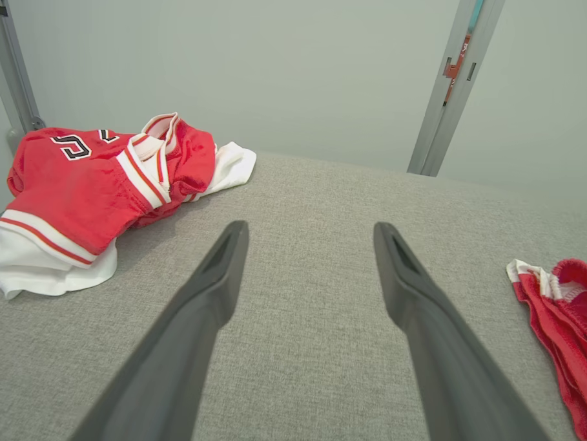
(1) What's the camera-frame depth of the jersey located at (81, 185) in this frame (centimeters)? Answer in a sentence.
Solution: The range from the camera to the jersey located at (81, 185) is 23.5 cm.
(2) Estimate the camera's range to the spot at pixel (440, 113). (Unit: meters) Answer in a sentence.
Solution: The distance between the lens and the spot at pixel (440, 113) is 0.670 m.
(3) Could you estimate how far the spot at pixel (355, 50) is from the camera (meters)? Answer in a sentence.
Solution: The distance between the lens and the spot at pixel (355, 50) is 0.626 m.
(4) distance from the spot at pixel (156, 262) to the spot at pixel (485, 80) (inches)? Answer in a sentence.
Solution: Measured in 3D, the distance from the spot at pixel (156, 262) to the spot at pixel (485, 80) is 27.4 in.
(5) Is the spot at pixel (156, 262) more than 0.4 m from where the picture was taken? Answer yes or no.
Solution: no
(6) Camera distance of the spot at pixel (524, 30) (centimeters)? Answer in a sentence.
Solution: From the lens, the spot at pixel (524, 30) is about 56.0 cm away.
